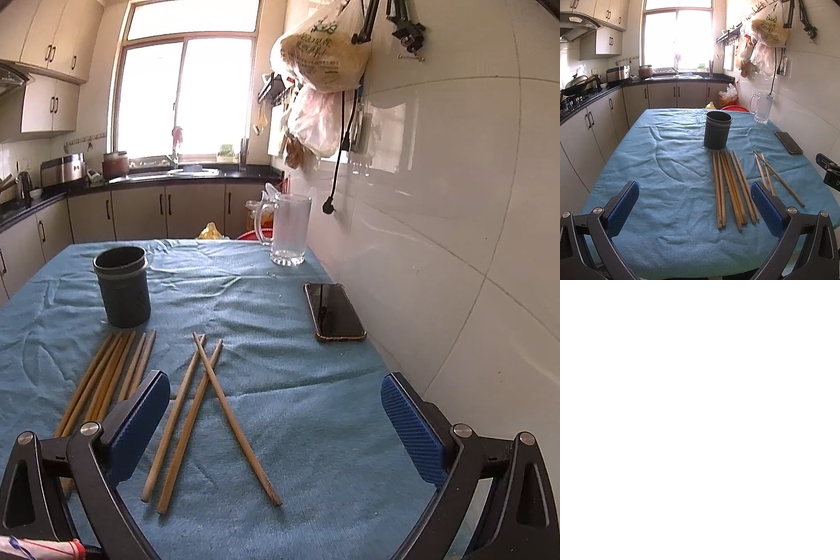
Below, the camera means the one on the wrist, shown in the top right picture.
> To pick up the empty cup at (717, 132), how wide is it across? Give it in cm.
7.2 cm
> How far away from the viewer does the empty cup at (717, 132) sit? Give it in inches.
15.1 in
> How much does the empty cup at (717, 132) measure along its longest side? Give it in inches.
5.0 in
